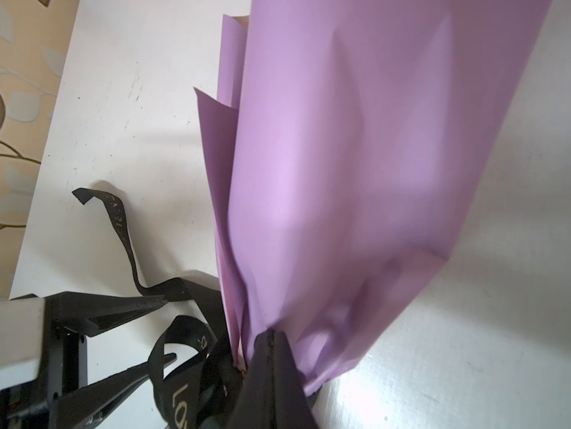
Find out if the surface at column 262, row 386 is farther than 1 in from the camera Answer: yep
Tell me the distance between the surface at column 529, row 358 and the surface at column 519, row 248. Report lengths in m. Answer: approximately 0.05 m
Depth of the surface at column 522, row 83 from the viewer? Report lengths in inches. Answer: approximately 6 in
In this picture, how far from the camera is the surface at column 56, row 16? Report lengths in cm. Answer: approximately 51 cm
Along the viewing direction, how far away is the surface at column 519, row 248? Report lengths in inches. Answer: approximately 5 in
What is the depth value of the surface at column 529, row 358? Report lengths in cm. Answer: approximately 13 cm
